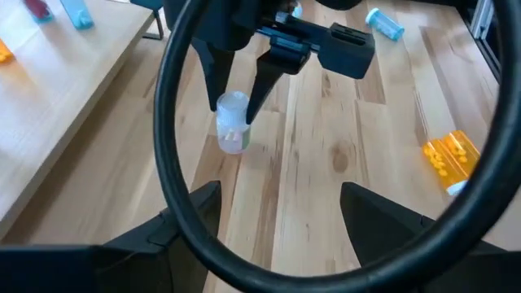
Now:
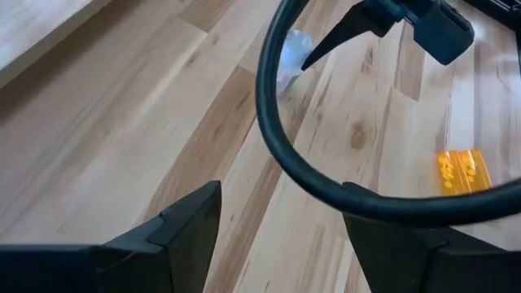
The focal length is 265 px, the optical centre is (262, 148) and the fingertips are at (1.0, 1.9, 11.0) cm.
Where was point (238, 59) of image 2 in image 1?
[207, 130]
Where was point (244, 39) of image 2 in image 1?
[207, 110]
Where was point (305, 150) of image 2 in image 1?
[292, 192]
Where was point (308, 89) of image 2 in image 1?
[279, 132]
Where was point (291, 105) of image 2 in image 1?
[267, 153]
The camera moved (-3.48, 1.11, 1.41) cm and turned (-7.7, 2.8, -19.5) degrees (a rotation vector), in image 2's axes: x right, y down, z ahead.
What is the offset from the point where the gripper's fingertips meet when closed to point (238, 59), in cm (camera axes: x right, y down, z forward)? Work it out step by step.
In image 1: (207, 130)
Lens distortion: small
Corrected for the turn = (207, 130) rotated by (7.7, -2.8, 19.5) degrees = (208, 74)
Shift in x = 208 - 238 = -30 px
Pixels from centre = 208 - 262 = -54 px
Depth = (focal length × move right - pixels from centre × move ahead) / shift = (265 × (-3.48) - (-54) × 1.41) / (-30) = (-922.2 - (-76.14)) / (-30) = -846.06 / (-30) = 28.2 cm
Right of the camera = (x - centre x) × depth / focal length = (238 - 262) × 28.2 / 265 = -2.6 cm
Down from the camera = (y - centre y) × depth / focal length = (59 - 148) × 28.2 / 265 = -9.5 cm
Offset = (right, down, depth) - fingertips = (-2.6, -9.5, 28.2) - (1.0, 1.9, 11.0) = (-3.6, -11.4, 17.2) cm
Between the fingers? no
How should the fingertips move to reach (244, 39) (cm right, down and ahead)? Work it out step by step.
In image 1: (207, 110)
Lens distortion: small
Corrected for the turn = (207, 110) rotated by (7.7, -2.8, 19.5) degrees = (214, 53)
Shift in x = 214 - 244 = -30 px
Pixels from centre = 214 - 262 = -48 px
Depth = (focal length × move right - pixels from centre × move ahead) / shift = (265 × (-3.48) - (-48) × 1.41) / (-30) = (-922.2 - (-67.68)) / (-30) = -854.52 / (-30) = 28.5 cm
Right of the camera = (x - centre x) × depth / focal length = (244 - 262) × 28.5 / 265 = -1.9 cm
Down from the camera = (y - centre y) × depth / focal length = (39 - 148) × 28.5 / 265 = -11.7 cm
Offset = (right, down, depth) - fingertips = (-1.9, -11.7, 28.5) - (1.0, 1.9, 11.0) = (-2.9, -13.6, 17.5) cm
Between the fingers? no
